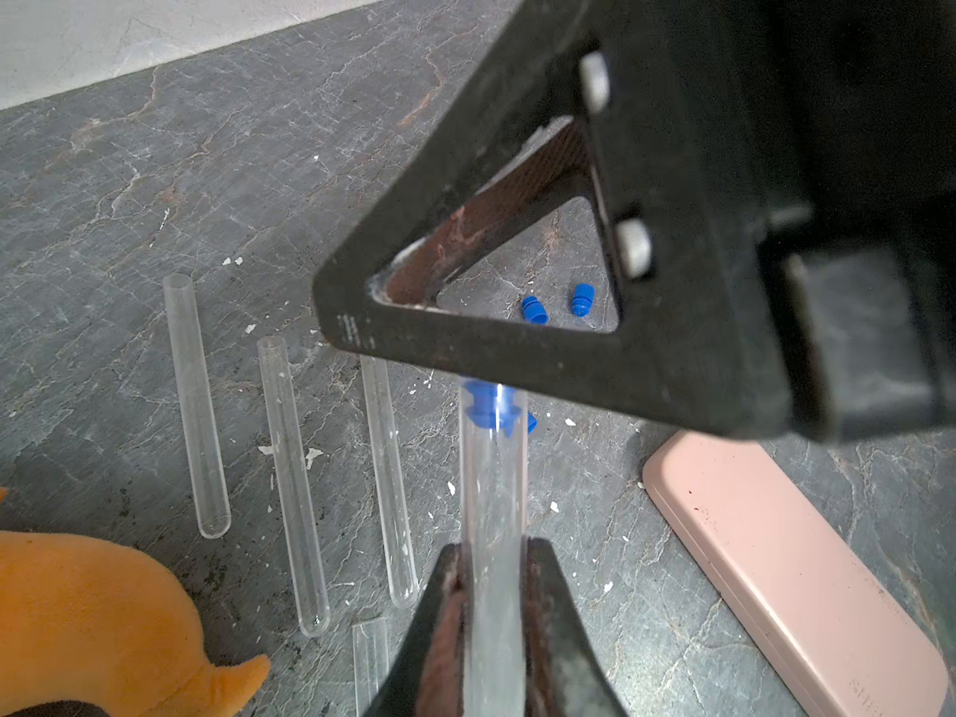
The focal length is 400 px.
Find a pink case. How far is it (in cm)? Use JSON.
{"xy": [853, 658], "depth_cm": 20.0}
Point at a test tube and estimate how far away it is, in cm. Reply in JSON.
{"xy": [208, 481], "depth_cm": 21.3}
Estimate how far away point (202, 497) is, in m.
0.209
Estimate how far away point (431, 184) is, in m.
0.071
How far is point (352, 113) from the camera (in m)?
0.358
